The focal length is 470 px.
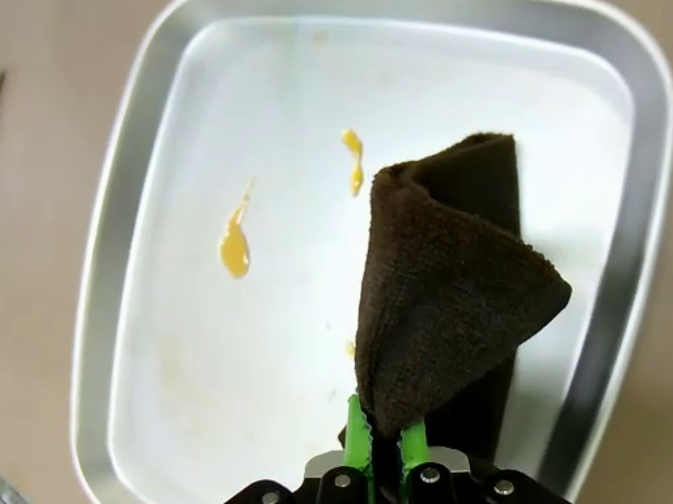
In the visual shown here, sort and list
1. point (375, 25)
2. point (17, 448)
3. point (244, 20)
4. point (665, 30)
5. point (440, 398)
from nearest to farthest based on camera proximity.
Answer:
point (440, 398)
point (665, 30)
point (375, 25)
point (244, 20)
point (17, 448)

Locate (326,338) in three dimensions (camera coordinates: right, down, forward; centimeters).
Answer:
(-0.5, 4.3, 23.6)

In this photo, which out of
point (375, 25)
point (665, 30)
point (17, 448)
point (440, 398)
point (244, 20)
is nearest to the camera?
point (440, 398)

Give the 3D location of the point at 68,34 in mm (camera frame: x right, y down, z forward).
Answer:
(-244, -199, 355)

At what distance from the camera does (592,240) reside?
0.186m

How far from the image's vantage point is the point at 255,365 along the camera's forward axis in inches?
9.92

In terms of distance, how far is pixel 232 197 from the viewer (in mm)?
263

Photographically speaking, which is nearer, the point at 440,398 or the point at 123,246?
the point at 440,398

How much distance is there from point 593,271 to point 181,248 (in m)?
0.223

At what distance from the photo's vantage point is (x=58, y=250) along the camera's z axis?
1.101 ft

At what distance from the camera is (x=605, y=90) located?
18.5 cm

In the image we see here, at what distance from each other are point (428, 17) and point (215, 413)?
9.67 inches

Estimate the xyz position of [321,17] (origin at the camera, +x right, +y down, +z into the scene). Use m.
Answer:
(-0.010, -0.131, 0.246)

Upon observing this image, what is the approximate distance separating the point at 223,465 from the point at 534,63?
276 millimetres

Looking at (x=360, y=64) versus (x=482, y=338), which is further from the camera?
(x=360, y=64)

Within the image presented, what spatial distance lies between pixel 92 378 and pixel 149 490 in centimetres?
8.6

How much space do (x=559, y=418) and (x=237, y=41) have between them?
0.270 m

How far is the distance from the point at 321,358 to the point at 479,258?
13.4 centimetres

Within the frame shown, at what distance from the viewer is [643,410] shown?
173 mm

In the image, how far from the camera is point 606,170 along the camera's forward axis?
185 millimetres

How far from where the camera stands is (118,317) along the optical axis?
292mm

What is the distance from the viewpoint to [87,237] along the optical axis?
319 millimetres

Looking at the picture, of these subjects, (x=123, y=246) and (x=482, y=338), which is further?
(x=123, y=246)
